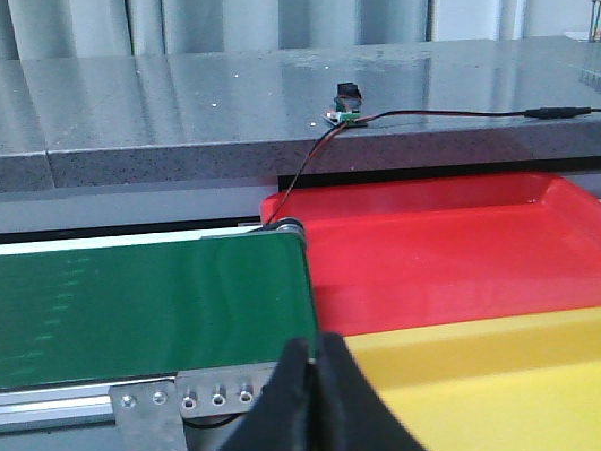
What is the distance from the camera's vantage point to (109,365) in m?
0.295

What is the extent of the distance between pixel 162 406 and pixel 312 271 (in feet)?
0.767

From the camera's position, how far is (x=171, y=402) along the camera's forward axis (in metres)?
0.290

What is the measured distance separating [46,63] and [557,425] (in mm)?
996

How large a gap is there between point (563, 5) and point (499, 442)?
111.0 centimetres

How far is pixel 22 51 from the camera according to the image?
3.574 feet

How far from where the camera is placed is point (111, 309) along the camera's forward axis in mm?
343

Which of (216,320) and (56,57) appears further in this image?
(56,57)

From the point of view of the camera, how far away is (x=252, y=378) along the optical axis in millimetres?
288

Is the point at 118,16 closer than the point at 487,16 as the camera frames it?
Yes

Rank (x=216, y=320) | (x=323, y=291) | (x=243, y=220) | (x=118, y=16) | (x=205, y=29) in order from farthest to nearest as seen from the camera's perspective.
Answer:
(x=205, y=29) → (x=118, y=16) → (x=243, y=220) → (x=323, y=291) → (x=216, y=320)

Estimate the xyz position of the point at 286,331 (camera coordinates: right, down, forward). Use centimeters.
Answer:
(-0.8, 6.0, 31.5)

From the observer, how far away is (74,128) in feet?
2.024

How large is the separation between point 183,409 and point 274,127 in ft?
1.207

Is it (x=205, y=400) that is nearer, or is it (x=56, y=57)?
(x=205, y=400)

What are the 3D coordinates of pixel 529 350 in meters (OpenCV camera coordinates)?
(0.151, 0.083, 0.369)

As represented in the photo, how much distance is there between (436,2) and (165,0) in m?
0.543

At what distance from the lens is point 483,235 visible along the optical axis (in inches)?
21.75

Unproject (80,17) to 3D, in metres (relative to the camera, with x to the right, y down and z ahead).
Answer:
(-0.417, -0.395, 1.076)

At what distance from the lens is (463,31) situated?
1.169 metres

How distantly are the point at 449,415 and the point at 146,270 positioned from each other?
0.218 meters

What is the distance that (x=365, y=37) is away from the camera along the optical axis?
119.8 cm

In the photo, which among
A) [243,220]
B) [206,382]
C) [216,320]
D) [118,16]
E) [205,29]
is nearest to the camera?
[206,382]
